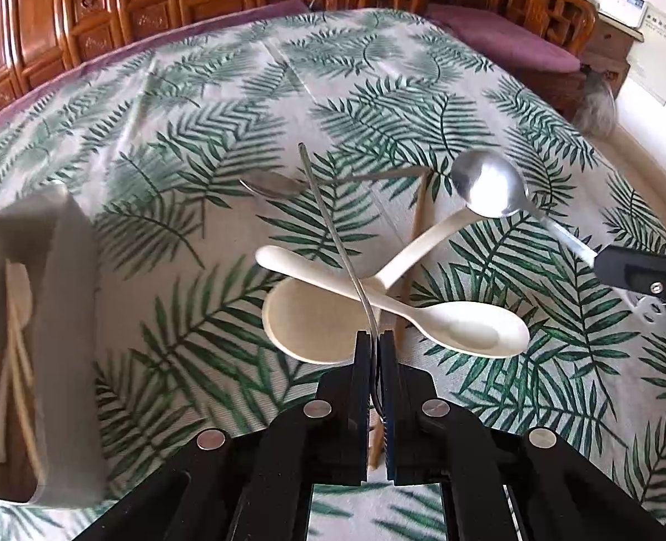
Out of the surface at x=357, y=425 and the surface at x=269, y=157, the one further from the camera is the surface at x=269, y=157.
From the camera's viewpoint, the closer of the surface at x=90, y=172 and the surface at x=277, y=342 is the surface at x=277, y=342.
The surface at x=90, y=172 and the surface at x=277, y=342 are 278mm apart.
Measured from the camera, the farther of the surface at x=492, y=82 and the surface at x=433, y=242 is the surface at x=492, y=82.
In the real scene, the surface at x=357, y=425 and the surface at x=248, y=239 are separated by 164mm, point to point.
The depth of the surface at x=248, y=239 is 220mm.
